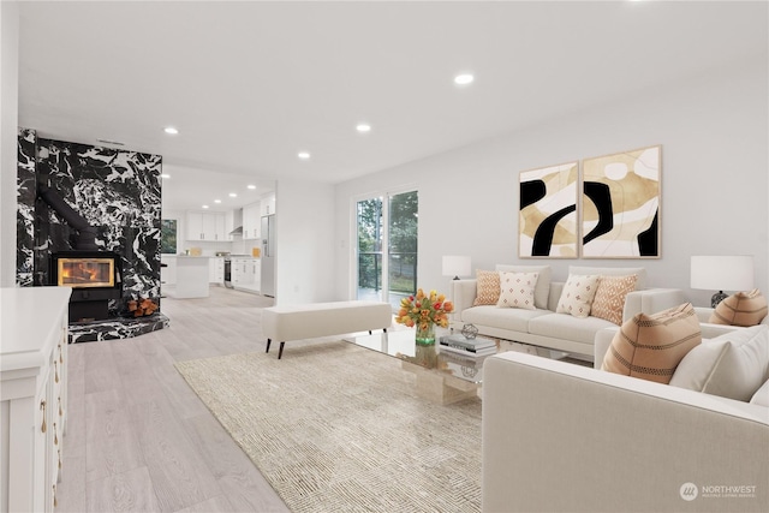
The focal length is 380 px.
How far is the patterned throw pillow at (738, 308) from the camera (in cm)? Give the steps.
Opposite edges: (709, 318), (768, 308)
Physical size ≈ 30.8 cm
Apparent size = sqrt((768 - 709)^2 + (318 - 308)^2) = 60 px
Depth = focal length * physical size / apparent size = 380 * 30.8 / 60 = 195.1 cm
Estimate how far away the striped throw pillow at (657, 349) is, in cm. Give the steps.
Opposite edges: (610, 341), (701, 341)
Physical size ≈ 26.1 cm
Apparent size = 701 - 610 = 91 px
Depth = focal length * physical size / apparent size = 380 * 26.1 / 91 = 109.0 cm
